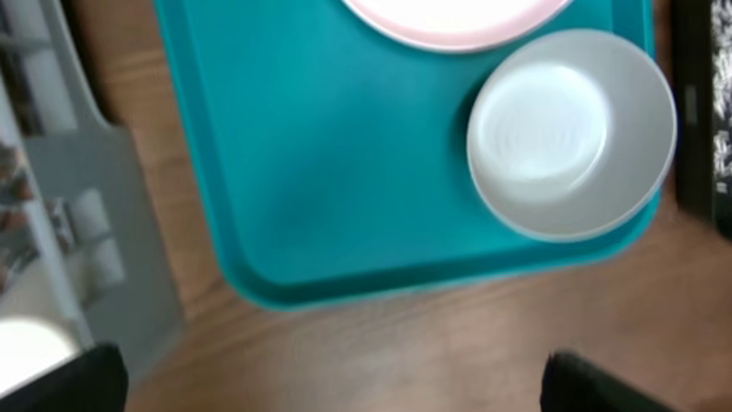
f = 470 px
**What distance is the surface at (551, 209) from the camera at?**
31.2 cm

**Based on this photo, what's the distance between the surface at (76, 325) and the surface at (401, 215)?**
21.0 cm

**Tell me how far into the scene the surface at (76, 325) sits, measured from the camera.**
23.9 cm

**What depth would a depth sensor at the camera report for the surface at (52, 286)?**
25.0 cm

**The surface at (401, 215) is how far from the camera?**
33.0 cm

